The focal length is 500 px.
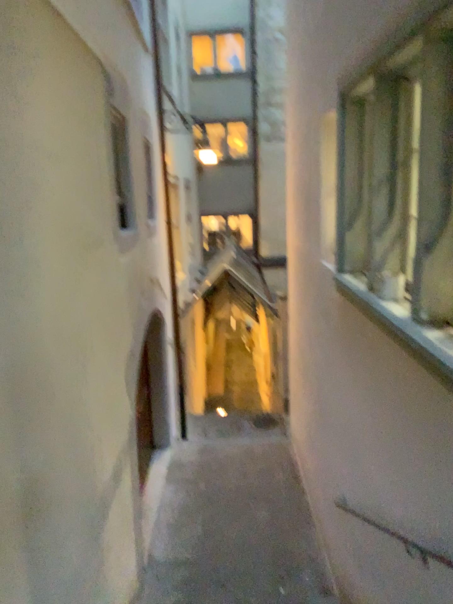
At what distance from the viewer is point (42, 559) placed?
6.86 feet

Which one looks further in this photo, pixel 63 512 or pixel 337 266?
pixel 337 266

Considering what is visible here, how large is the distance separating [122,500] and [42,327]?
2257 mm

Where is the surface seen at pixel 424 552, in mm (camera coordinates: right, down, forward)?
(829, 1069, 2066)

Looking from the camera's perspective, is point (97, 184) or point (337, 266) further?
point (337, 266)

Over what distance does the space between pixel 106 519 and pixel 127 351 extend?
4.49 feet

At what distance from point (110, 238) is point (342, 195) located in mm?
1721

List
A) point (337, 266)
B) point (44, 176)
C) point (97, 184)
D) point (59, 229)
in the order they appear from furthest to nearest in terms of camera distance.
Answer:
1. point (337, 266)
2. point (97, 184)
3. point (59, 229)
4. point (44, 176)

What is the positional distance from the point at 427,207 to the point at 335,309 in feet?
5.08

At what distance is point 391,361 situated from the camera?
2.40m

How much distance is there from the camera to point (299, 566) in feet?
14.6

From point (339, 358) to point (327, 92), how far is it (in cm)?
198

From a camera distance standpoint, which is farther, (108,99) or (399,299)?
(108,99)

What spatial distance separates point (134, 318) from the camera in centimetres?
462

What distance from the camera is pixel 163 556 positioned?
461 centimetres

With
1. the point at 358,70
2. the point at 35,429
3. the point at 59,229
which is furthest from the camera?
the point at 358,70

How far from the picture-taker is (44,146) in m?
2.28

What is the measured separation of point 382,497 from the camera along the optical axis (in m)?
2.62

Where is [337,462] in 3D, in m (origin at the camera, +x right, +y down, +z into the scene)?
(0.83, 1.24, 3.69)

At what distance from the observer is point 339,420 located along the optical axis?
11.8ft

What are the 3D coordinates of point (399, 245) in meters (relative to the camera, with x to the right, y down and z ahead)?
(0.84, -0.24, 2.40)

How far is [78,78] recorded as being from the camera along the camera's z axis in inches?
114

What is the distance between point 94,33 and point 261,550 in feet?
15.0
